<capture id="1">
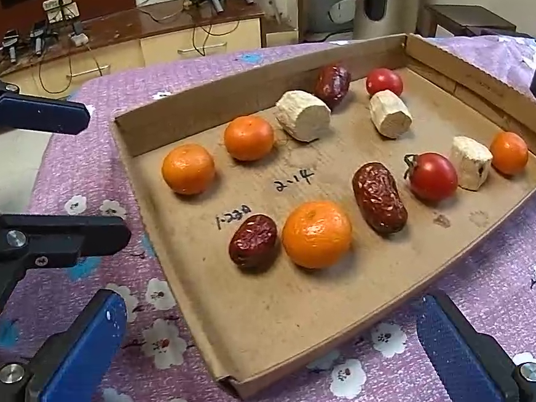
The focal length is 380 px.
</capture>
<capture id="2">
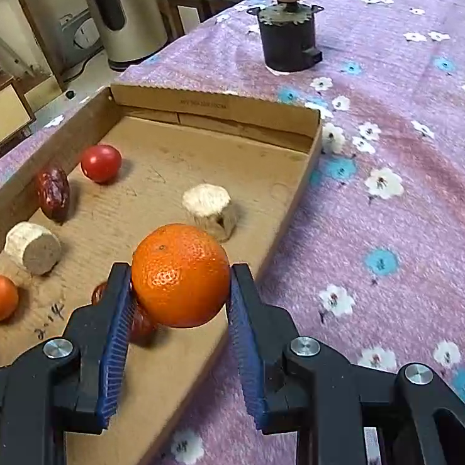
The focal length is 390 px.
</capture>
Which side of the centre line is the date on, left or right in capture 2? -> left
